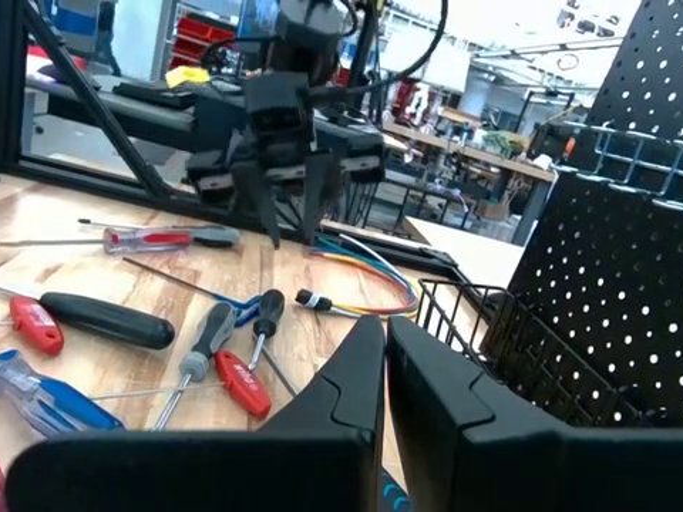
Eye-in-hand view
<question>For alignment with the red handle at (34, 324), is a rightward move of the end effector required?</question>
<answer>no</answer>
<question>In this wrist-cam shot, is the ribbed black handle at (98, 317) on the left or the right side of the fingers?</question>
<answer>From what I can see, left.</answer>
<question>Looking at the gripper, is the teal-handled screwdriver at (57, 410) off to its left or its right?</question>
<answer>The teal-handled screwdriver at (57, 410)? left.</answer>
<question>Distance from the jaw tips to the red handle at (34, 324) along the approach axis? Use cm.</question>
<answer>Close to 20.2 cm.</answer>
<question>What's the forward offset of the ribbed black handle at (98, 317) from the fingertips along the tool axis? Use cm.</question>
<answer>Close to 22.6 cm.</answer>
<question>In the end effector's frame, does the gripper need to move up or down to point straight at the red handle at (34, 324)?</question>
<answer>Move down.</answer>
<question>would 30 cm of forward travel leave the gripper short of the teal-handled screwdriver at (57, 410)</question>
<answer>no</answer>
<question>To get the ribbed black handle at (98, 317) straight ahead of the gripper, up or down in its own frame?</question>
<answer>You'd move down.</answer>
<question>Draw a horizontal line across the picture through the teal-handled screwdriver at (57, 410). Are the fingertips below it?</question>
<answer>No.</answer>
